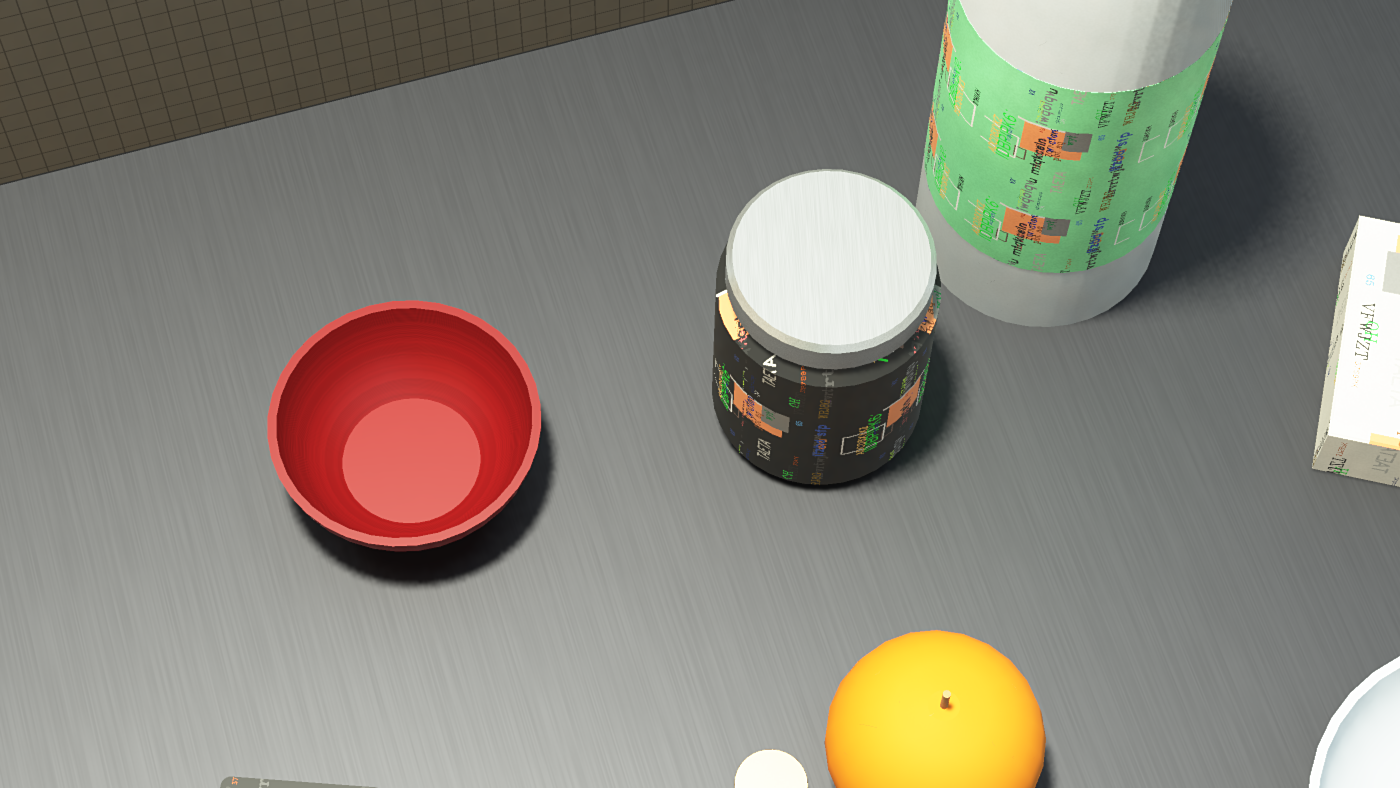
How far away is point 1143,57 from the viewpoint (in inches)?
34.23

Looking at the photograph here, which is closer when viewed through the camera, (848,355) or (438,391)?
(848,355)

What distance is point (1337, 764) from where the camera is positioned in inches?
36.28

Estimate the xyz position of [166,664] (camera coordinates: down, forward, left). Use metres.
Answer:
(0.091, 0.962, 0.179)

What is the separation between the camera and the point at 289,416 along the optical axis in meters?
0.975

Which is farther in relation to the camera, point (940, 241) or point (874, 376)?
point (940, 241)

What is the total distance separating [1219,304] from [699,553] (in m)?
0.211

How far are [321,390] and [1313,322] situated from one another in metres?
0.354

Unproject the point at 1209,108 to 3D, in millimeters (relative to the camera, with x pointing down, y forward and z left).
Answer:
(-106, 1066, -190)

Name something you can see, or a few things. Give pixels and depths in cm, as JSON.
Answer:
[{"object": "bowl", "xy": [404, 425], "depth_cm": 99.8}]

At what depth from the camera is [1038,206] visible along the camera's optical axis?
37.41 inches

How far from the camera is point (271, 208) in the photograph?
1.041 metres

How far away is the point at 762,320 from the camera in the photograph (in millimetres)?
910

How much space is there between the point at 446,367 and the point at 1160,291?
0.258m

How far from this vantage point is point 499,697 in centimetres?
95.8

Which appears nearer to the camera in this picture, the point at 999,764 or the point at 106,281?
the point at 999,764

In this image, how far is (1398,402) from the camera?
3.216 feet

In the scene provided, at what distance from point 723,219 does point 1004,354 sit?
0.114m
